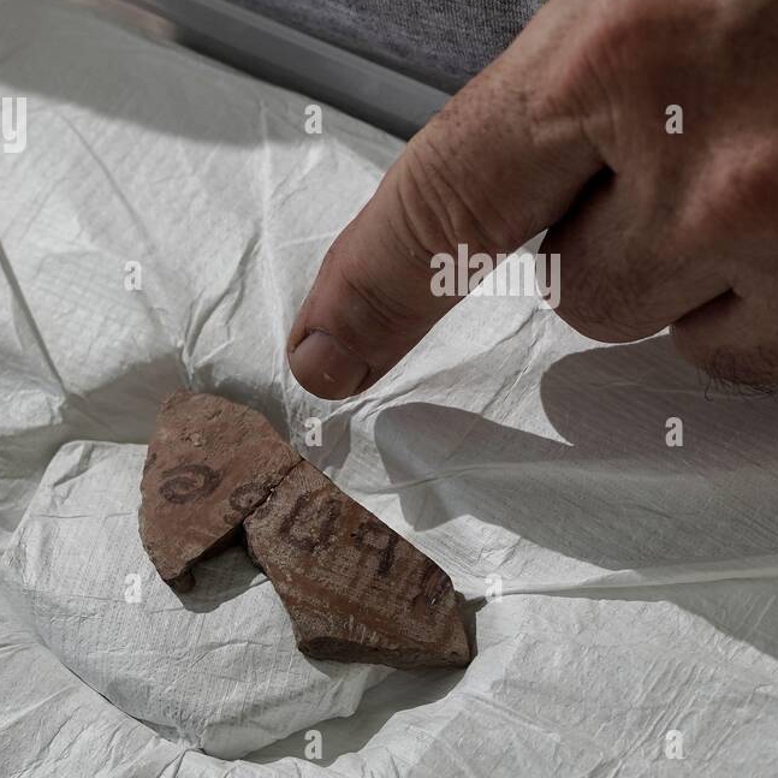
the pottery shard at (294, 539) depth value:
34 cm
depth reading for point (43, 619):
34 cm
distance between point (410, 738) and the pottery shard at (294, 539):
4 cm
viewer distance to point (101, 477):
36 cm
